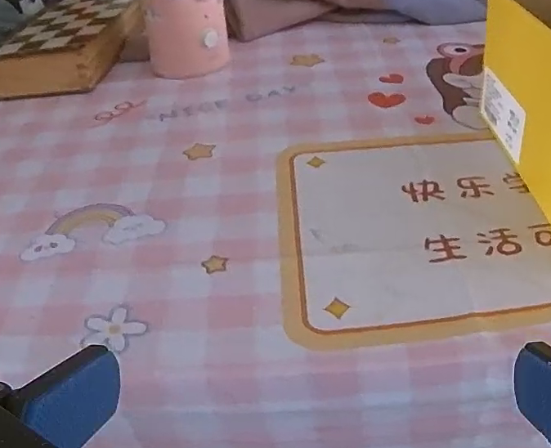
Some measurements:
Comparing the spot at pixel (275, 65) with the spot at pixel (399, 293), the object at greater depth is the spot at pixel (275, 65).
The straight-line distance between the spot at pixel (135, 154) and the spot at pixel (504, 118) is 11.9 in.
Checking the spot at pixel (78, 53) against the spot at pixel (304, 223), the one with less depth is the spot at pixel (304, 223).
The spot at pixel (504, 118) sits 17.7 in from the camera.
